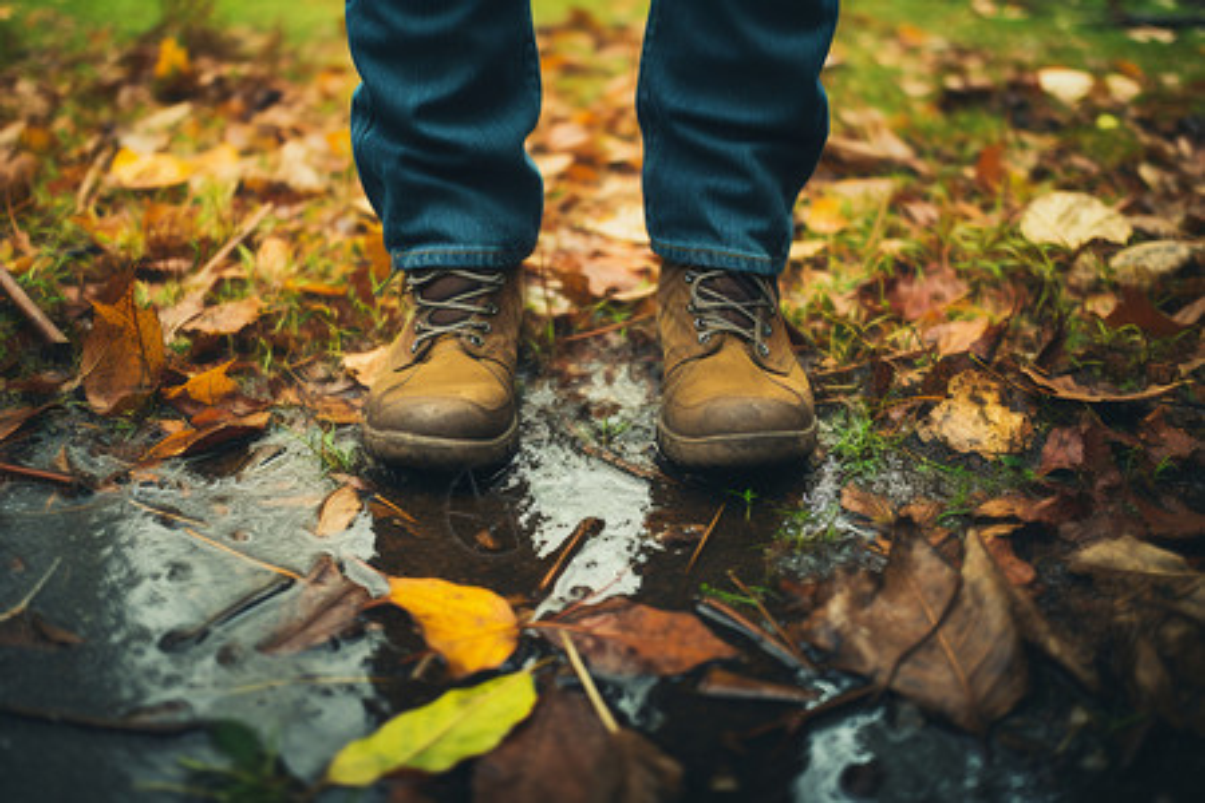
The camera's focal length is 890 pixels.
From the image, estimate how long the jean cuff near (461,258) really is. (Unit: m) Tell me briefly.
Answer:
Somewhere around 0.114 meters.
From the image, estimate how long the curled leaf near (437,732) really is. (Unit: m) Tell me briefly.
Answer:
Somewhere around 0.112 meters.
Width of the tan hiking boot near (729,373) please. (Unit: m) Answer in a sentence.
Answer:
I'd put it at 0.101 meters.
As seen in the photo, which lies farther from the camera: the curled leaf near (437,732) or the tan hiking boot near (729,373)? Answer in a sentence.
Answer:
The tan hiking boot is deeper.
Quick check: how far is the jean cuff near (461,258) from the curled leaf near (437,732), in m? Answer in a sentence.
Answer:
They're about 0.377 meters apart.
